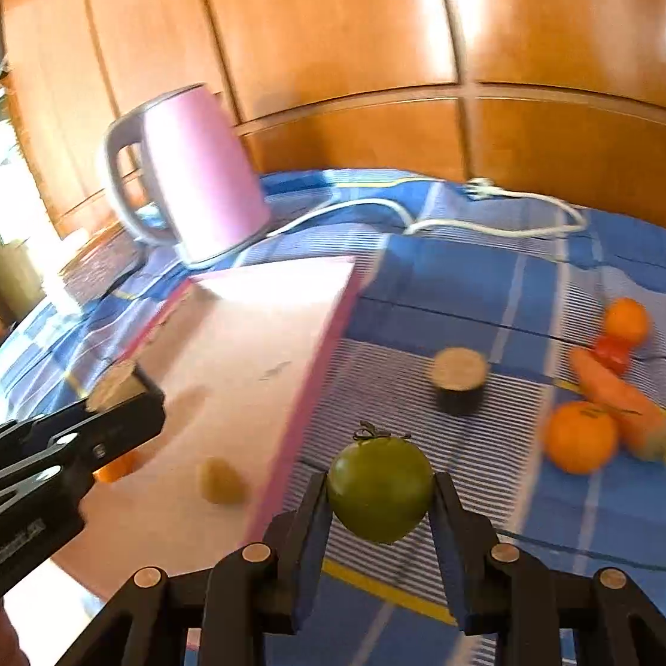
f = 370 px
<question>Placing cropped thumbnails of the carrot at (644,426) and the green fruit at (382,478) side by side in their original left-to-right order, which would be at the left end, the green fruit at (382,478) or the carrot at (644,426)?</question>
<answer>the green fruit</answer>
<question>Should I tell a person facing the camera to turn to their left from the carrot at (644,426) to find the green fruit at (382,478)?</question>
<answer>no</answer>
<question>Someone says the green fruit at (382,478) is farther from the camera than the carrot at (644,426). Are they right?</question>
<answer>no</answer>
